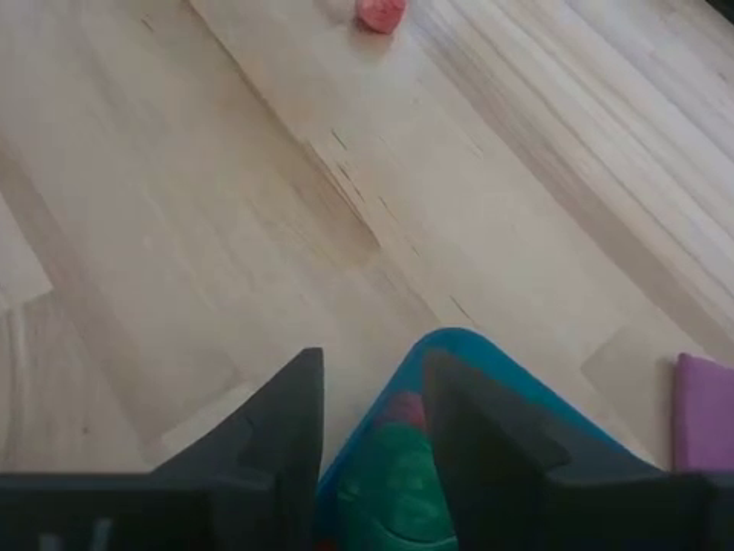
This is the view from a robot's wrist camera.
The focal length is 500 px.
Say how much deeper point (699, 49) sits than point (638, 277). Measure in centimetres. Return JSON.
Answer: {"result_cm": 11.0}
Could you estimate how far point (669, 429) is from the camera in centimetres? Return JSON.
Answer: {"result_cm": 25.2}
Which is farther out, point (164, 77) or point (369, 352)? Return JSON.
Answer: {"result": "point (164, 77)"}
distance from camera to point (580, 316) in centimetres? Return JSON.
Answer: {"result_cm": 26.7}
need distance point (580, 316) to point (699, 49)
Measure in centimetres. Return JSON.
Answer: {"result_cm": 27.6}
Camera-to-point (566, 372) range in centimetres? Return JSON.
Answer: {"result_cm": 25.1}
